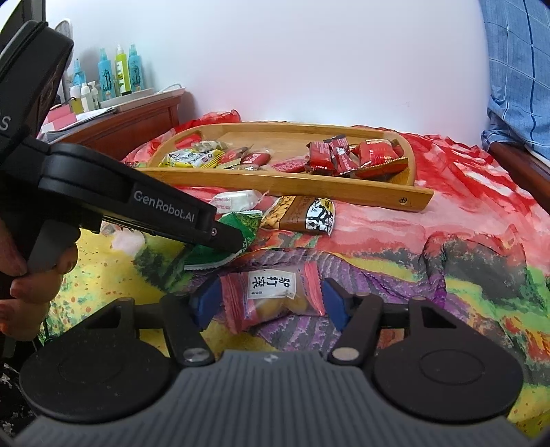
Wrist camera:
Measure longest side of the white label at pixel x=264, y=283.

2.6 cm

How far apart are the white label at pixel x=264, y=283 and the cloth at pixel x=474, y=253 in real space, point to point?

19.5 cm

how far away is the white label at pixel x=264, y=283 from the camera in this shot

13.8 cm

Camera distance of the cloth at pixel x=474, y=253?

18.0 cm

